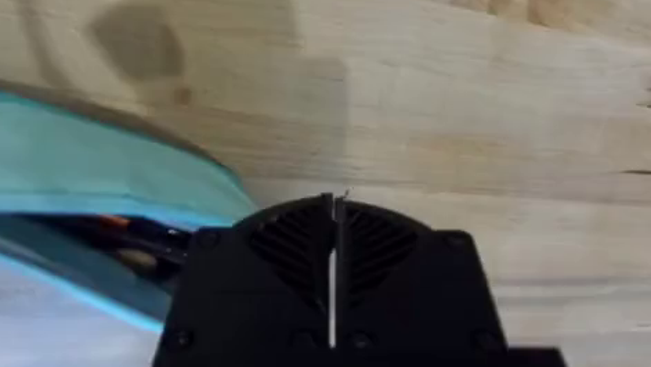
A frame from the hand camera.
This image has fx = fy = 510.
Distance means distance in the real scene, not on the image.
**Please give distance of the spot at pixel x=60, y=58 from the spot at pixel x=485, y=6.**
around 27.2 cm

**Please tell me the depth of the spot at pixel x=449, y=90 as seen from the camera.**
around 36.4 cm

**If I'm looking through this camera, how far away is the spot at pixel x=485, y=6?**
around 34.5 cm

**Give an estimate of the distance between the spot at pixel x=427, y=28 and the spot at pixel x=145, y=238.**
around 22.7 cm

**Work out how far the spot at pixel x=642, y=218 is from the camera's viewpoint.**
around 48.3 cm

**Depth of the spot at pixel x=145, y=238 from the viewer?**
around 30.2 cm

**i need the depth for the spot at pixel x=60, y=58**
around 28.1 cm

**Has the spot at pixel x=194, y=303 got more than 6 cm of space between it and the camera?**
yep

